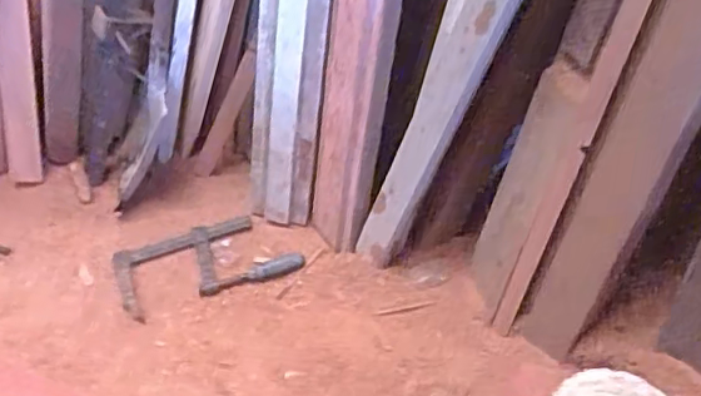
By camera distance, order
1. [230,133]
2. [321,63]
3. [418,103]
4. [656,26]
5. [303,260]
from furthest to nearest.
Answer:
[230,133] → [303,260] → [321,63] → [418,103] → [656,26]

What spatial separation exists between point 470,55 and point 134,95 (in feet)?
2.948

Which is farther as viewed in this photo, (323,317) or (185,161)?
(185,161)

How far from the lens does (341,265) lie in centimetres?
151.2

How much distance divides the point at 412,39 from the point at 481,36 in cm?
18.0

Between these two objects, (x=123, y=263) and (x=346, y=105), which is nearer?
(x=346, y=105)

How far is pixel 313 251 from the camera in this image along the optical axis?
1565 millimetres

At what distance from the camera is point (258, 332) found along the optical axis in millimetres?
1496

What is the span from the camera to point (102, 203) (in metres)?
1.745

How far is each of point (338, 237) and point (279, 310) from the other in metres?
0.196

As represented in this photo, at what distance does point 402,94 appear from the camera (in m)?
1.336

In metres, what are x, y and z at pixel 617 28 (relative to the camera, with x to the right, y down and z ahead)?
(0.355, -0.225, 0.978)

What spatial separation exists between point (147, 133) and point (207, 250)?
353 mm

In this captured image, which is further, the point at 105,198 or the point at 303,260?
the point at 105,198

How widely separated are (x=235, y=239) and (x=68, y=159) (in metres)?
0.556

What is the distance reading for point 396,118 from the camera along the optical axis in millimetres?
1375

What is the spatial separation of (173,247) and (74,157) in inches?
16.93

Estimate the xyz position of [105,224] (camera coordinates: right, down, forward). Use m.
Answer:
(-0.571, 0.063, 1.717)

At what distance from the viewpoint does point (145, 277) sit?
1563 millimetres

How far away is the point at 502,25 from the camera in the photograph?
1099mm

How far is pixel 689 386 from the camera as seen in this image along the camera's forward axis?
1.121 metres

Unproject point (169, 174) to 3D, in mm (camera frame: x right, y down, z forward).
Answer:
(-443, -57, 1801)

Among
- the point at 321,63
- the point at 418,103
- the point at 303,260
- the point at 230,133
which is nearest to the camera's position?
the point at 418,103
